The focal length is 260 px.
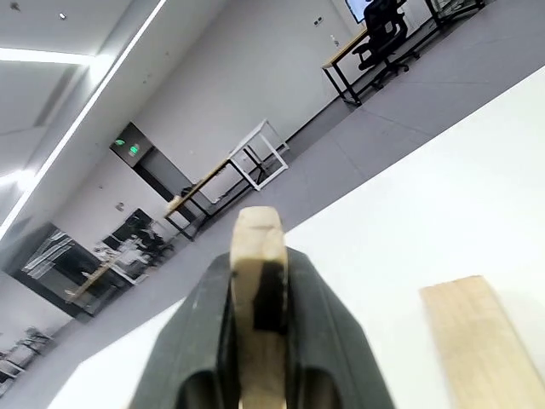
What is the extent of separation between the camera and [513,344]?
0.455ft

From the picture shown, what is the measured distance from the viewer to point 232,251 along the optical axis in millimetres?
65

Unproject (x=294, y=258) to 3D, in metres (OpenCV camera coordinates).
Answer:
(0.008, 0.010, 0.078)

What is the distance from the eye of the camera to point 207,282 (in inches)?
3.00

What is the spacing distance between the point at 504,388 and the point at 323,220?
285mm

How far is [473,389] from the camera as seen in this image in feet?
0.446

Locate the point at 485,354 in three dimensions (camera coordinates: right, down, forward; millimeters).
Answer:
(121, 72, 143)

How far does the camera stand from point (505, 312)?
0.505ft

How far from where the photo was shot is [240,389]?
0.227ft

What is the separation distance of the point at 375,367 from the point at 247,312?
0.102 ft

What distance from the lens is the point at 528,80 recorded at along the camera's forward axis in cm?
31.3

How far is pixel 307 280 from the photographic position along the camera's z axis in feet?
0.225

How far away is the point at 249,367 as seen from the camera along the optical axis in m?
0.067

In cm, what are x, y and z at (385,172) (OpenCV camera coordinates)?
(17.0, -7.6, 37.8)
